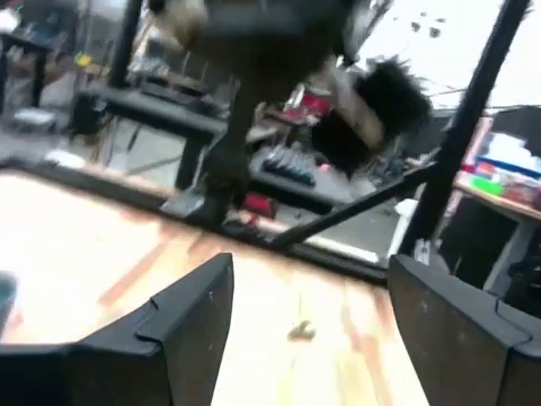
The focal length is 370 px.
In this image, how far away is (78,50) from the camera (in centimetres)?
423.3

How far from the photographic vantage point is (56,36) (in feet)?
13.01

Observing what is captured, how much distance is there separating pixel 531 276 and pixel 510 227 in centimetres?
178.2

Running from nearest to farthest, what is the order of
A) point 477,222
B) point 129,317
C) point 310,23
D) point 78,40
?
point 129,317, point 310,23, point 477,222, point 78,40

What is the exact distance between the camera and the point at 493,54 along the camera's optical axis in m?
0.54

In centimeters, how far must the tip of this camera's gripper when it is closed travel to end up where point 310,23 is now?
11.8

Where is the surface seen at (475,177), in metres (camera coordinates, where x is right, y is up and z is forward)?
(1.257, 0.156, 2.203)

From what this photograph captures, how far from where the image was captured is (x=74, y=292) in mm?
387

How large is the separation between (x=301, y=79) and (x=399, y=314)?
128 millimetres

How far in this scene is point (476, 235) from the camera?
2.59m

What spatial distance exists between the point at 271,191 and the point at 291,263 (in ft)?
1.16

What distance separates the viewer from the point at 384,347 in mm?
466

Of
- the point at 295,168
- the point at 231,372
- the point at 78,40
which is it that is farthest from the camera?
the point at 78,40

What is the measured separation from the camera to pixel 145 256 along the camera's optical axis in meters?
0.51

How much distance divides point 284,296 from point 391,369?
6.59 inches

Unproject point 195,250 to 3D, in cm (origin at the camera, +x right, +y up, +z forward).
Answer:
(-11.6, -7.4, 56.6)

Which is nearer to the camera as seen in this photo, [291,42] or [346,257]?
[291,42]

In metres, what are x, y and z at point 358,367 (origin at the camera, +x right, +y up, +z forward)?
(0.101, -0.187, 0.411)

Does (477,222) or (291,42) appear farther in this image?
(477,222)

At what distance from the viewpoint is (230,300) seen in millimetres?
100

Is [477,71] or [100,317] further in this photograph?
[477,71]

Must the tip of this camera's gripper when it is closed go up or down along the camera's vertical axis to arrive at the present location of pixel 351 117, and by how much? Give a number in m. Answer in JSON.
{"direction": "up", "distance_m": 0.066}

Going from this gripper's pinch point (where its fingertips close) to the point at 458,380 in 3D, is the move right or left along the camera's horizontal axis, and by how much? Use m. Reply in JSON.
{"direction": "right", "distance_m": 0.025}

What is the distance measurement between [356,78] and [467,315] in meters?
0.15

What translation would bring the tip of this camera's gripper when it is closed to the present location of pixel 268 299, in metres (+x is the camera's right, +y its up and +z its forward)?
(-0.015, -0.110, 0.384)

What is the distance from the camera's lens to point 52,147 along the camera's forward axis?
3.62 m

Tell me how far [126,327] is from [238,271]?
0.49 m
